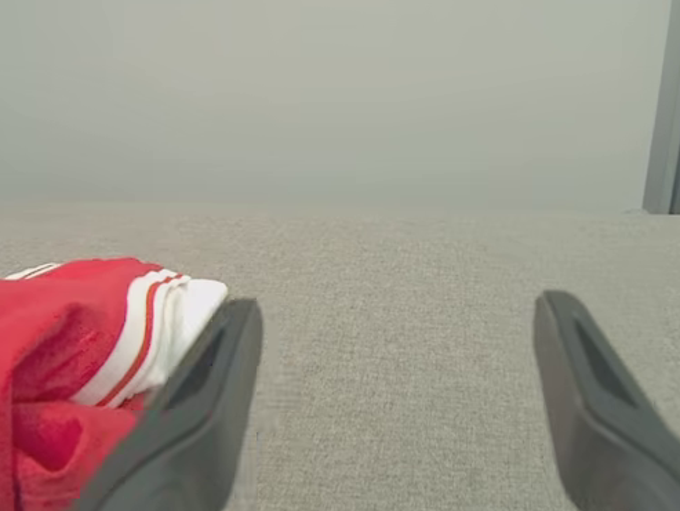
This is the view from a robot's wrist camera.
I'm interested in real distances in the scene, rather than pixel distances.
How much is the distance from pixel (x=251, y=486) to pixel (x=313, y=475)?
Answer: I'd say 2.3cm.
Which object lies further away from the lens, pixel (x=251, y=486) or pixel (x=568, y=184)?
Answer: I think pixel (x=568, y=184).
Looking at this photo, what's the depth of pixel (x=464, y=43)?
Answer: The depth is 72.3cm.
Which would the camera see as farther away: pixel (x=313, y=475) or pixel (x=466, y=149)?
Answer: Farther: pixel (x=466, y=149)
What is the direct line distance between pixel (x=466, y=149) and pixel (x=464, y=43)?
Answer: Approximately 11.9cm.
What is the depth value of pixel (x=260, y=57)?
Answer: About 77.6cm from the camera.
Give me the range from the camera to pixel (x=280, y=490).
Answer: About 25.1cm from the camera.
